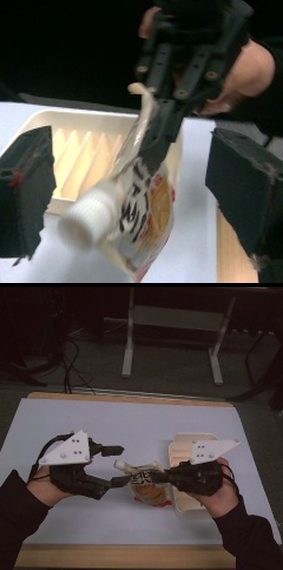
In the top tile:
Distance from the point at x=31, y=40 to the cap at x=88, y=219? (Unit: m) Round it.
1.06 m
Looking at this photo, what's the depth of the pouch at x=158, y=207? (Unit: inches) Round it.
8 in
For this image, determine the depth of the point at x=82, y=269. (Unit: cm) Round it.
33 cm
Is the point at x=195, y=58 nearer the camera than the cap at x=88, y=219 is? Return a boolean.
false
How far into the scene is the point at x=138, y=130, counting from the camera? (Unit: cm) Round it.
17 cm
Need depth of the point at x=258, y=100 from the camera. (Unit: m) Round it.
0.28 m
